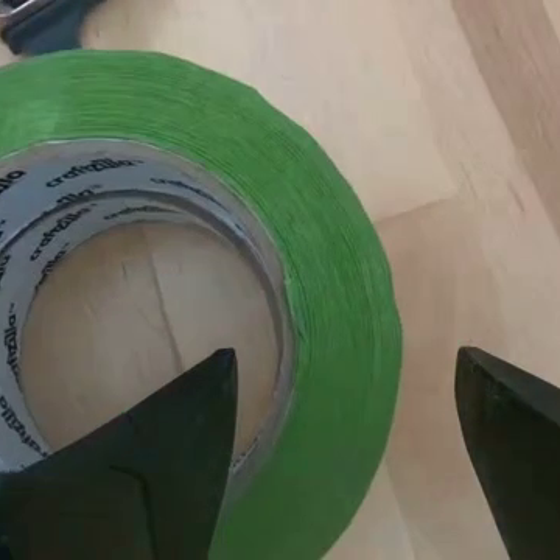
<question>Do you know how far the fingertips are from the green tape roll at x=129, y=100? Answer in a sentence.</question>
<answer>Distance from the claw tips to the green tape roll at x=129, y=100 is estimated at 7.2 cm.</answer>
